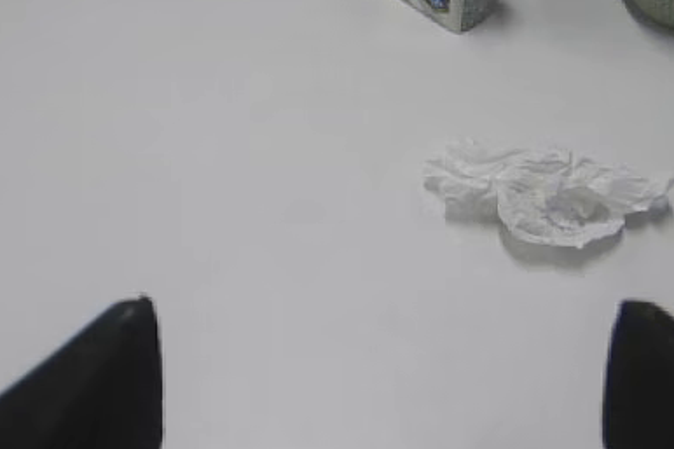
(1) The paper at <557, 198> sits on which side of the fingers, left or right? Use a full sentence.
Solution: To bring the tool in line with the paper at <557, 198>, nudge it right.
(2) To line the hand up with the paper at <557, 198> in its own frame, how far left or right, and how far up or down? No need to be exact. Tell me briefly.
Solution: It's 9cm to the right and 10cm down.
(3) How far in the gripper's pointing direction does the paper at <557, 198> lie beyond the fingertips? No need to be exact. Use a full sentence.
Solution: The forward offset of the paper at <557, 198> from the gripper's fingertips along the tool axis is 29cm.
